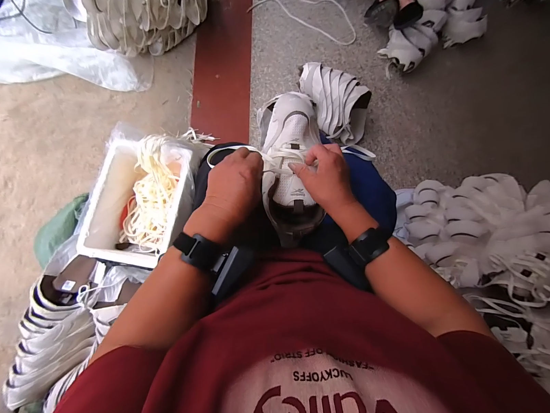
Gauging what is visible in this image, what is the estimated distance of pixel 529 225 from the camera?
52.5 centimetres

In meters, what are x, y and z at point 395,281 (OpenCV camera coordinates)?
(0.155, 0.097, 0.306)

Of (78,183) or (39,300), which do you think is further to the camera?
(78,183)

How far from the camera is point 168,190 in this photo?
0.736 meters

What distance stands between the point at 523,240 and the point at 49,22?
1668mm

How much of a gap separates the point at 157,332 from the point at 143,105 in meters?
0.899

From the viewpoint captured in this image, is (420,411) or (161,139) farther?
(161,139)

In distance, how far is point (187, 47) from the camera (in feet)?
3.001

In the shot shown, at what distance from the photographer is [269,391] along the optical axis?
181 millimetres

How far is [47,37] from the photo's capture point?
33.65 inches

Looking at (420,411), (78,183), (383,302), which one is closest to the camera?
(420,411)

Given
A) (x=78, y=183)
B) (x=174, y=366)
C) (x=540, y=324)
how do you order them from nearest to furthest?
(x=174, y=366), (x=540, y=324), (x=78, y=183)

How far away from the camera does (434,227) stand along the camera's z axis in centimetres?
77.4

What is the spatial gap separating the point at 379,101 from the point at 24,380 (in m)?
1.470

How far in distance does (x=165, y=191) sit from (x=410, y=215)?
0.827 meters

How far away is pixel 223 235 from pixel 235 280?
0.060 metres

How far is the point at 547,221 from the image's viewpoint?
0.500 meters

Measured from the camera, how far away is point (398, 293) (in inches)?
11.80

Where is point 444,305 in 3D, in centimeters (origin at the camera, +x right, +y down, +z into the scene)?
(19.8, 11.6, 27.7)

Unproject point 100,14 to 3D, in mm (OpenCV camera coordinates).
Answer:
(-511, -563, 694)

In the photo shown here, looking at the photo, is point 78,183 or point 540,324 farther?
point 78,183

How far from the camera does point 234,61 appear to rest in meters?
0.916

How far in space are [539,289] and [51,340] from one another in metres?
1.199
